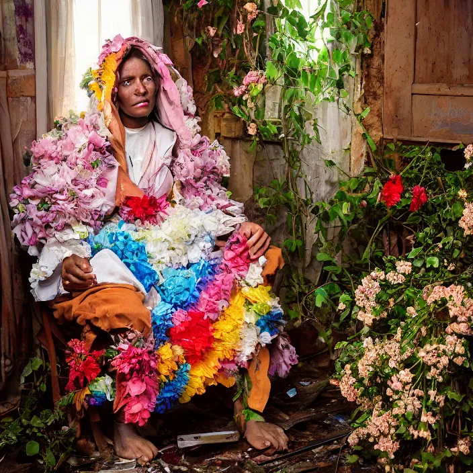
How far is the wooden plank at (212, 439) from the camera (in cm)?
328.9
